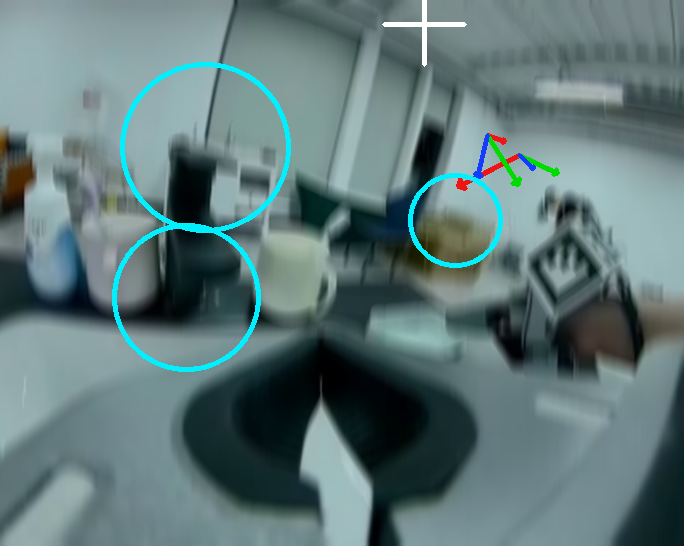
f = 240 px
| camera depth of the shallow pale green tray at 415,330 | 33 cm |
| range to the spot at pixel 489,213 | 428 cm |
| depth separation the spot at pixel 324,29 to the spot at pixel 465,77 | 90 cm |
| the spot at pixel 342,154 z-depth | 273 cm |
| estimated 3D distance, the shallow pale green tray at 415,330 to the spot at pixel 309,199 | 220 cm |
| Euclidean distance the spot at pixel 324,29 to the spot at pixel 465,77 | 238 cm |
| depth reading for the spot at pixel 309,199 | 233 cm |
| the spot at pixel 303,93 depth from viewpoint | 226 cm |
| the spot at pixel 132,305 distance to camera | 21 cm |
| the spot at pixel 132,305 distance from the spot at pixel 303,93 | 294 cm |
